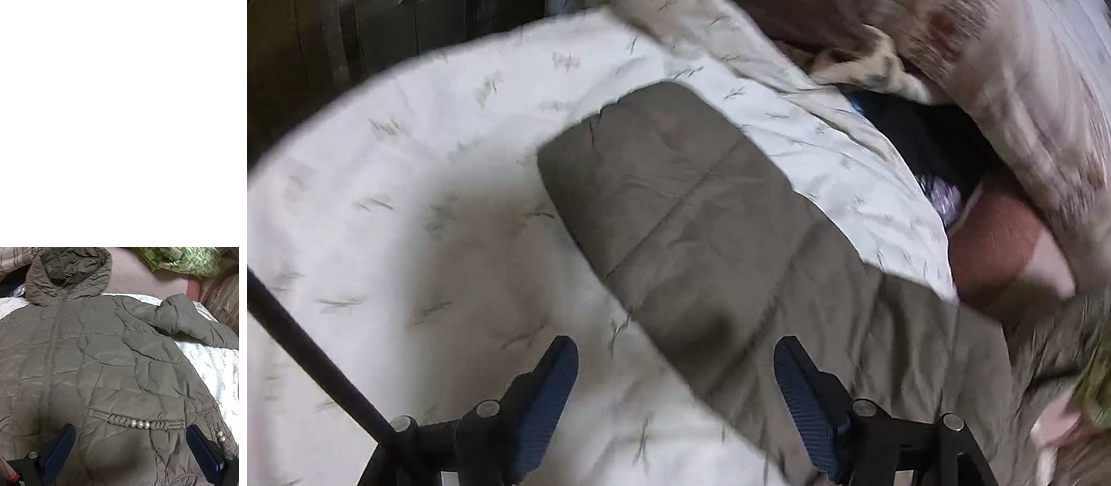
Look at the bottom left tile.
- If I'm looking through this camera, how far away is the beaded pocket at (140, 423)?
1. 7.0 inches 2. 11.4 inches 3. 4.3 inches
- 1. 7.0 inches
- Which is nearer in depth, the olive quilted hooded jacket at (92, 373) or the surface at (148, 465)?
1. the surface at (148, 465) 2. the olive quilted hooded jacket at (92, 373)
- 1. the surface at (148, 465)
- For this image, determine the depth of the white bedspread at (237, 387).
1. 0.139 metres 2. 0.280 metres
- 2. 0.280 metres
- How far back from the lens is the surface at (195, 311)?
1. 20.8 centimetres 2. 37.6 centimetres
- 2. 37.6 centimetres
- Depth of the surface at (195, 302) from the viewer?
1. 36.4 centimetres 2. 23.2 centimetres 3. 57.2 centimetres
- 3. 57.2 centimetres
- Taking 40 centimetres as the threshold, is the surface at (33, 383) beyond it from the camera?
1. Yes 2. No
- 2. No
